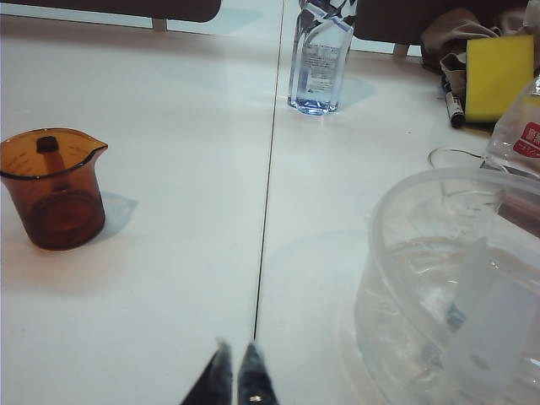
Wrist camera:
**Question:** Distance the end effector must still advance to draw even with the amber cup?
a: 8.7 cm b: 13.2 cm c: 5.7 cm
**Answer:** b

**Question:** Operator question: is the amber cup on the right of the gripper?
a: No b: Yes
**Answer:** a

